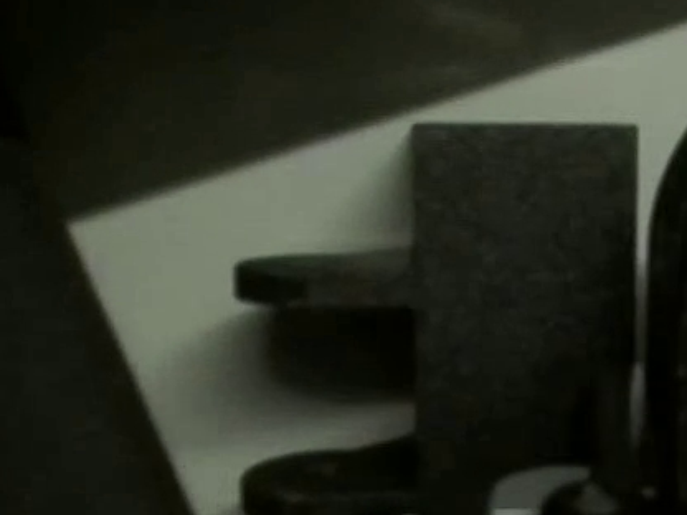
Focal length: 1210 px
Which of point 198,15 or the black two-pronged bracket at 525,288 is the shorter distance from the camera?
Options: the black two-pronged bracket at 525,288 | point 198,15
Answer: the black two-pronged bracket at 525,288
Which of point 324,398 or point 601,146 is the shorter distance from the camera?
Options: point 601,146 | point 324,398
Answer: point 601,146
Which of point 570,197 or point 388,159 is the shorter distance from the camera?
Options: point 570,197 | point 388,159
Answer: point 570,197
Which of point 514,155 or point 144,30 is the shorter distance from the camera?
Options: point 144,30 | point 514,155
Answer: point 514,155
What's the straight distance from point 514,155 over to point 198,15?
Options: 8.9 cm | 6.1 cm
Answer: 6.1 cm
